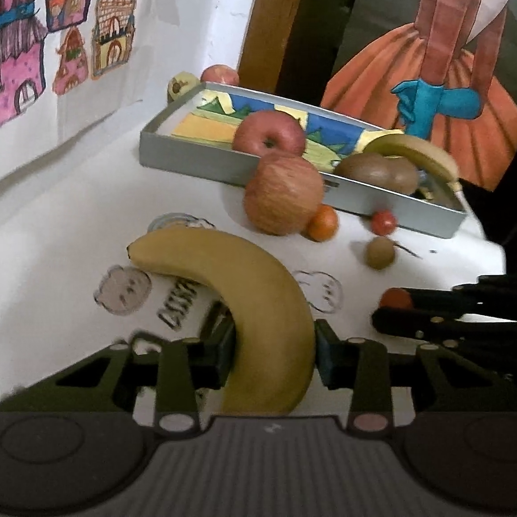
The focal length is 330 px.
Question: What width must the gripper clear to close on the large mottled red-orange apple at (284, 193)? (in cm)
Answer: 5.4 centimeters

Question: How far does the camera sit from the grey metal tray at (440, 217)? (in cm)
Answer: 31.8 centimeters

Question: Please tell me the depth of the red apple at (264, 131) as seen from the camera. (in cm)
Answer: 29.2 centimeters

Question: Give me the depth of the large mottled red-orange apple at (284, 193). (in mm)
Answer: 234 millimeters

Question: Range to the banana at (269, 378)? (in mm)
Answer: 124 millimeters

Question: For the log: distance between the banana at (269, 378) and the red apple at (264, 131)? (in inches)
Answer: 9.1 inches

